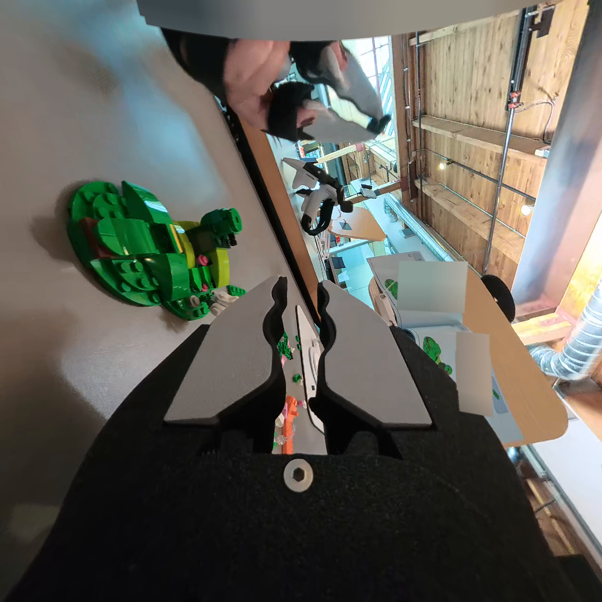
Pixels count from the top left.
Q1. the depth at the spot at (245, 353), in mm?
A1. 82

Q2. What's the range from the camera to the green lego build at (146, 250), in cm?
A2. 11.9

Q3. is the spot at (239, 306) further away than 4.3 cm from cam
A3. Yes

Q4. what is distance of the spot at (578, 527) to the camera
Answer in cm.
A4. 251.6

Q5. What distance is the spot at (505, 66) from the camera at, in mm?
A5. 3101

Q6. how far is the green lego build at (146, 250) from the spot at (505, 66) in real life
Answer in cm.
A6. 486.6

